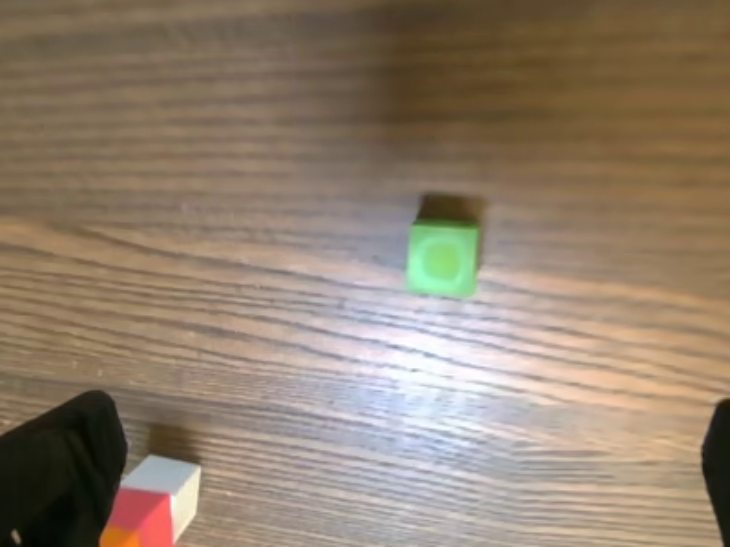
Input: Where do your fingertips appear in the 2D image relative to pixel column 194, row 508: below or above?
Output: above
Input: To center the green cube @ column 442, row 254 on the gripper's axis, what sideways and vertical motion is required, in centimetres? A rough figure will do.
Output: right by 1, down by 3
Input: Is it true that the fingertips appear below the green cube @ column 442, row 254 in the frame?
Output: yes
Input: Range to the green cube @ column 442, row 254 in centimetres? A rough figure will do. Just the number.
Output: 22
